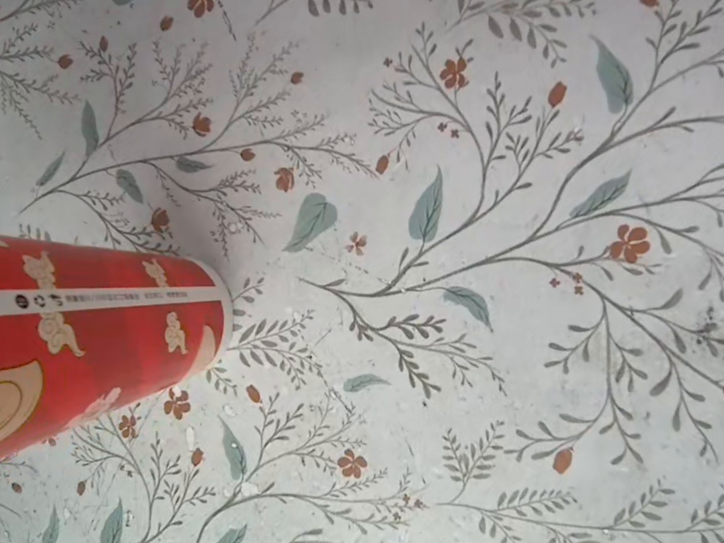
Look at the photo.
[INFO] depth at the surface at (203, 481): 0.332 meters
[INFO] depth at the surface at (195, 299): 0.293 meters
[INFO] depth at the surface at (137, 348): 0.250 meters
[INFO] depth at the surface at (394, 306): 0.291 meters
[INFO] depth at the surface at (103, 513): 0.357 meters
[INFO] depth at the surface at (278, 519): 0.315 meters
